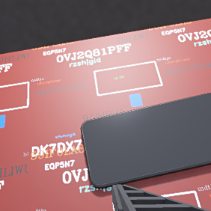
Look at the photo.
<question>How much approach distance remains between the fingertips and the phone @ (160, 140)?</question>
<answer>approximately 18.1 cm</answer>
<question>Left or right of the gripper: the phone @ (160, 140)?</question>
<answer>right</answer>
